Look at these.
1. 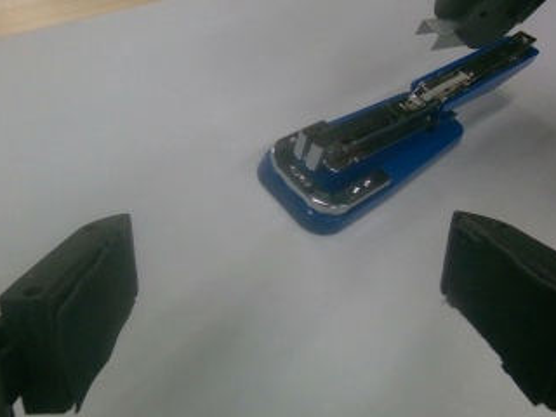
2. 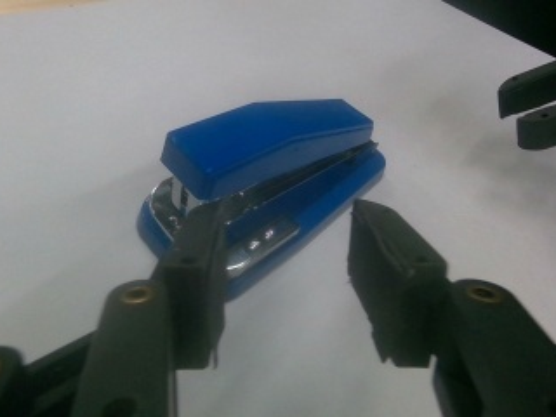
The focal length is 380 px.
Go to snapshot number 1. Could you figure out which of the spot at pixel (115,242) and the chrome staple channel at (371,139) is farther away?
chrome staple channel at (371,139)
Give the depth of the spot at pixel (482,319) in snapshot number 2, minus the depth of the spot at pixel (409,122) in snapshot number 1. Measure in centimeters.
-14.8
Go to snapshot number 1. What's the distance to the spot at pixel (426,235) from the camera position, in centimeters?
20.0
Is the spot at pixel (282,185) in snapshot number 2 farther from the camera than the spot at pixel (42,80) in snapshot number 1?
Nope
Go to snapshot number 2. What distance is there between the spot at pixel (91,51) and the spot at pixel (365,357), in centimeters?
23.4
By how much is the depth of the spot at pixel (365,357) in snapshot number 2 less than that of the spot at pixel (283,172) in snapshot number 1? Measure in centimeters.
4.1
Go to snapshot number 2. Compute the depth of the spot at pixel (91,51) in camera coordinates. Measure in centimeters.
22.9
